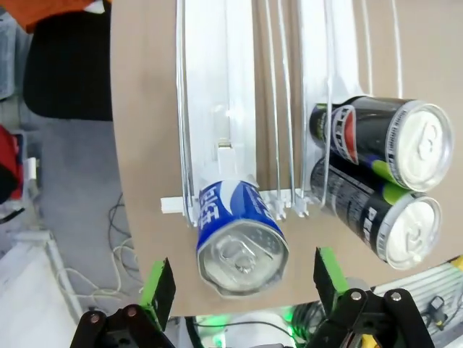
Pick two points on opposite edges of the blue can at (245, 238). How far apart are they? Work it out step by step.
Physical size ≈ 4.7 cm
Edge pixels: (197, 238), (284, 238)
Size in pixels = 284 − 197 = 87 px
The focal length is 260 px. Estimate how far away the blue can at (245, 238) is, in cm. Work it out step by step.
Depth = focal length × physical size / size in pixels = 260 × 4.7 / 87 = 14.0 cm
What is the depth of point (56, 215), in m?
1.166
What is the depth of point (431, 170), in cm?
13.3
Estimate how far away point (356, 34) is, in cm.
23.7
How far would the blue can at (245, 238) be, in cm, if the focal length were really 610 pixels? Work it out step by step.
Depth = focal length × physical size / size in pixels = 610 × 4.7 / 87 = 33.0 cm
